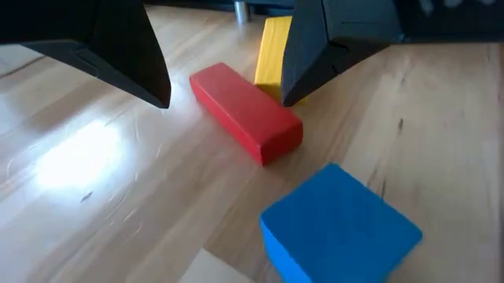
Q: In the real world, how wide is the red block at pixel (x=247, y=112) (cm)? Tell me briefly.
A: Just about 2.9 centimeters.
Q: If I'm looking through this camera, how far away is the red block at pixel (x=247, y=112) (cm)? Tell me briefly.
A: I'd say 12.5 centimeters.
